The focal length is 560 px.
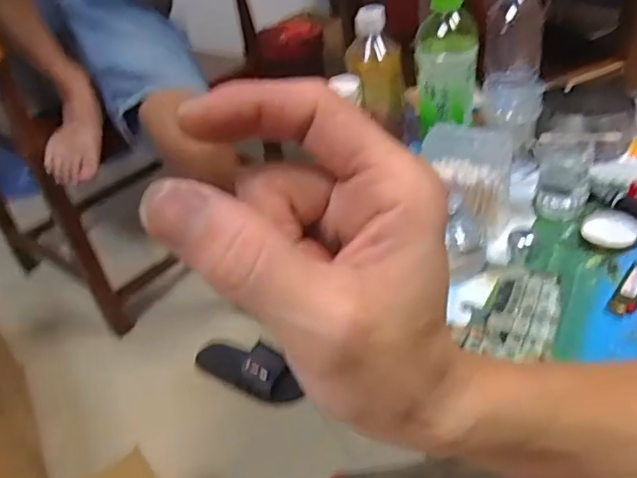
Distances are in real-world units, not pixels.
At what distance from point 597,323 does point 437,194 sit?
0.361 metres

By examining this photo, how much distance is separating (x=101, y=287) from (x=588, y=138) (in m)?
0.996

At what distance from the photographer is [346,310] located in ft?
0.515

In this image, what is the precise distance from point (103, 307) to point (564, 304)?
3.249 feet

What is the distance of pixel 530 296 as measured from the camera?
0.498m

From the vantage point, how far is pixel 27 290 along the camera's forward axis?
1.329 m

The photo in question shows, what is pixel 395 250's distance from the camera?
0.169m

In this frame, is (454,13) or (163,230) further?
(454,13)

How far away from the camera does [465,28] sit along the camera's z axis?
61.5 centimetres

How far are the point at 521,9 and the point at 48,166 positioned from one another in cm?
80.8

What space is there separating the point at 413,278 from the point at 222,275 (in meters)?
0.057

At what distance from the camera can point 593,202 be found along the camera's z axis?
585mm

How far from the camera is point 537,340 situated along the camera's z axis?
0.453m

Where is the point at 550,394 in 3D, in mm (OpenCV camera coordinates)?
(92, 62, 220)

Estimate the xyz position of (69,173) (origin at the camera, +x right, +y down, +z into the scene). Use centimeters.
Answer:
(-42.1, -11.0, 97.2)

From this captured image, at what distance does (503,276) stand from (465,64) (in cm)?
23.0

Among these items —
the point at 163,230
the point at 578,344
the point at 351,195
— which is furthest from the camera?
the point at 578,344

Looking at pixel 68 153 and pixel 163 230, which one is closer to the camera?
pixel 163 230

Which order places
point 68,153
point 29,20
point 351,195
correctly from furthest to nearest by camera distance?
point 68,153
point 29,20
point 351,195

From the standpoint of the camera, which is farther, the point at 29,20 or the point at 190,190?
the point at 29,20

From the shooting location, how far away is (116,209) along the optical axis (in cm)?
165.1

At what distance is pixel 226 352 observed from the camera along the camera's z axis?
1144 mm

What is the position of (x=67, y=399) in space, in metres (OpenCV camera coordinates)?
(-0.526, 0.337, 1.206)
